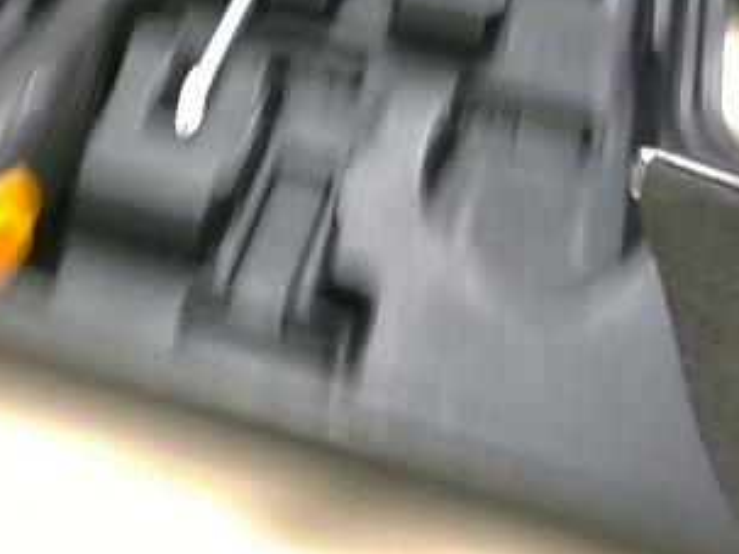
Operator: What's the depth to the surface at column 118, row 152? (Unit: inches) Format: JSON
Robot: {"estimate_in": 6.6}
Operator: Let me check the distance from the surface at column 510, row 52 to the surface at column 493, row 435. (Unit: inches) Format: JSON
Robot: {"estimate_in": 3.9}
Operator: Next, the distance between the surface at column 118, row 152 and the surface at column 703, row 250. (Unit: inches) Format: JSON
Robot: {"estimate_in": 4.2}
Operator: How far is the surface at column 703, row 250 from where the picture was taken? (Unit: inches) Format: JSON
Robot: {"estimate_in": 3.7}
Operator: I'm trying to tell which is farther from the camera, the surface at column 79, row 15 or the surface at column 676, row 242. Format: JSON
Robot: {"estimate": "surface at column 79, row 15"}
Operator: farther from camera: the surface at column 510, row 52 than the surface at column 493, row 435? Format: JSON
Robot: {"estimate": true}
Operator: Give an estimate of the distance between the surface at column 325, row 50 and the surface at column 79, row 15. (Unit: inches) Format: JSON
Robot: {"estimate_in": 2.1}
